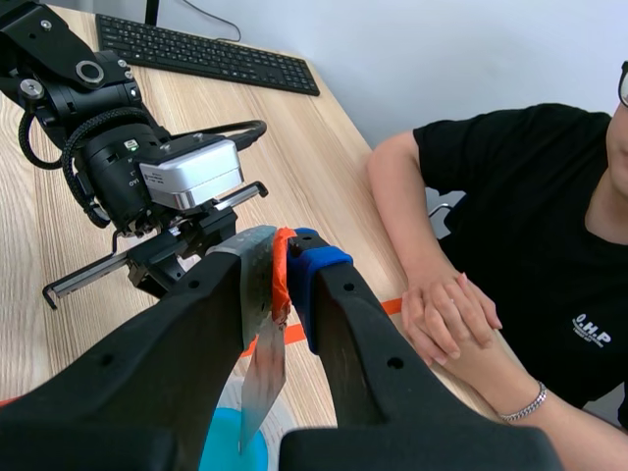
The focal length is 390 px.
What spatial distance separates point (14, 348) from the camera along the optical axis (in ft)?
1.050

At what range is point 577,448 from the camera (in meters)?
0.443

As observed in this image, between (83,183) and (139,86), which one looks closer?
(83,183)

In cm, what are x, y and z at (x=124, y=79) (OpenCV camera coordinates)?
(-13.8, -10.8, 26.9)

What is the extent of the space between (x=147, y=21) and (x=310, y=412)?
78.9cm

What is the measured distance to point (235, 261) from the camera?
0.100 metres

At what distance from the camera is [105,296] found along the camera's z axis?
0.378 metres

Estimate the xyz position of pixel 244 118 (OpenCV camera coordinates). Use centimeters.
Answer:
(-13.1, -20.0, 66.8)

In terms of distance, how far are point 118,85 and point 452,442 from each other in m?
0.302

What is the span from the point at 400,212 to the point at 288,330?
0.880ft

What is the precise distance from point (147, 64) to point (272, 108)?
0.222 m

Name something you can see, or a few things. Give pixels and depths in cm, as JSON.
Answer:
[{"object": "plate", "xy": [287, 416], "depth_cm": 37.7}]

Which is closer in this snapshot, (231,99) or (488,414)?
(488,414)

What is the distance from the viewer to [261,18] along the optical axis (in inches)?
34.75

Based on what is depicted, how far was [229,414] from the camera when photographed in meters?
0.325

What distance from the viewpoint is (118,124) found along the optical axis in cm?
25.9

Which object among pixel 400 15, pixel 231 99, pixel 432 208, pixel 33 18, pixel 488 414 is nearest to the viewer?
pixel 33 18

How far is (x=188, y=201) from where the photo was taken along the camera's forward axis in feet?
0.643
